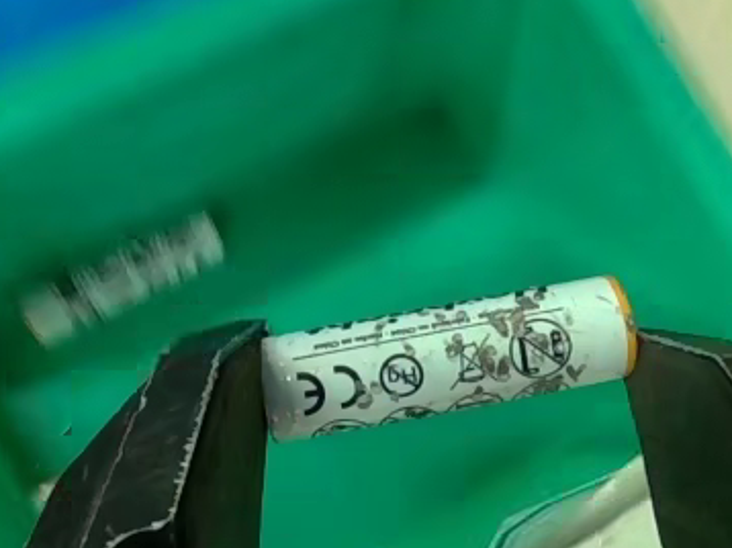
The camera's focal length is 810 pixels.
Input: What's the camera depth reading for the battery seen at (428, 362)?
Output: Depth: 10.3 centimeters.
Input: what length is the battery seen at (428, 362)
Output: Estimated 4.9 centimeters.
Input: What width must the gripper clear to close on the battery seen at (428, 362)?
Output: It's about 1.4 centimeters across.
